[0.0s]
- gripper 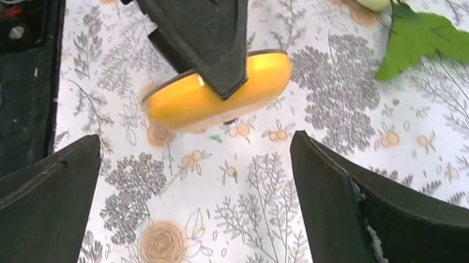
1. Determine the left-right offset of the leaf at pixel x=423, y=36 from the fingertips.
right: 20.3 centimetres
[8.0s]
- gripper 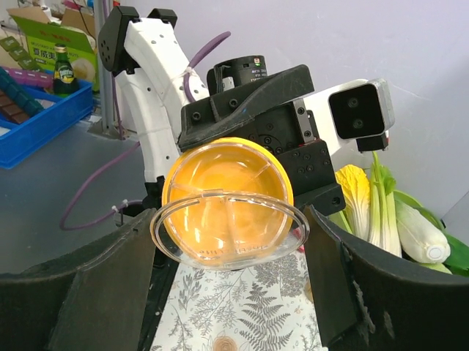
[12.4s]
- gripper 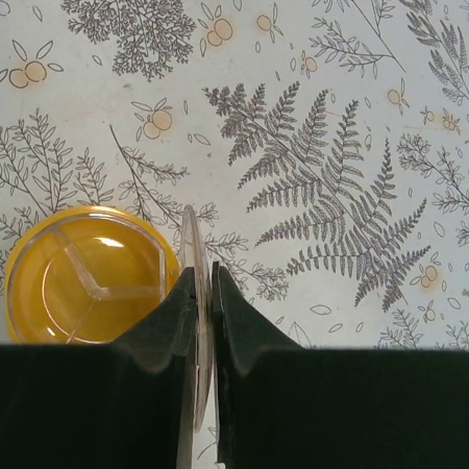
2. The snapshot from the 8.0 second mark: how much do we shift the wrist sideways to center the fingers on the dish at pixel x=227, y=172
left: 0.3 centimetres
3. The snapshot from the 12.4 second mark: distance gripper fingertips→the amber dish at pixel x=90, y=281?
6.1 centimetres
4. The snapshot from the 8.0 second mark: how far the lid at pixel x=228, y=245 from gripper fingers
2.8 centimetres
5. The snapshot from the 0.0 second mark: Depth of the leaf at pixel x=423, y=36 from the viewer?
32.9 centimetres
